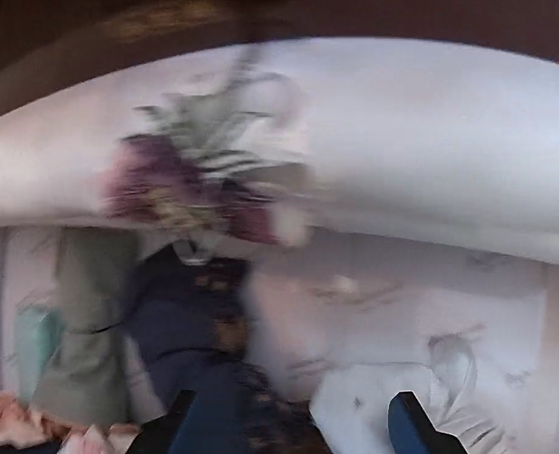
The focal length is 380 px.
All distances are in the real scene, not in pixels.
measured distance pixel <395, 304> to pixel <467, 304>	44 mm
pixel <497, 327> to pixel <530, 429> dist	70 mm
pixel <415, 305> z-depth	200 mm
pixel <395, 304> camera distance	203 mm
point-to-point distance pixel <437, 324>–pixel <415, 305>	17 mm
